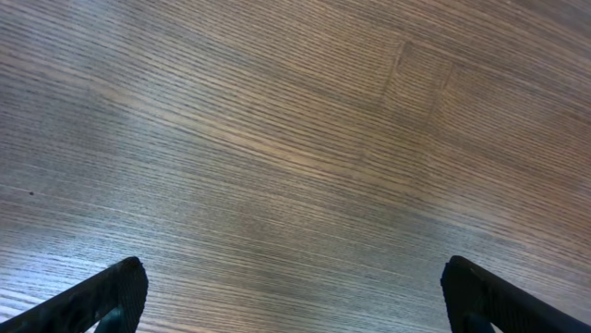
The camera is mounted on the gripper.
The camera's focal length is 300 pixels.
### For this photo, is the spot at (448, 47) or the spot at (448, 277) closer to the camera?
spot at (448, 277)

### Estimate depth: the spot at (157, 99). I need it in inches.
6.8

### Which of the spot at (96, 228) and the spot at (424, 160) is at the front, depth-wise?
spot at (96, 228)

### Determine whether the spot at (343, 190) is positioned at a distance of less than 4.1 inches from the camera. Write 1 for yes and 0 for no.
0

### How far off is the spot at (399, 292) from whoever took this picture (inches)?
8.4

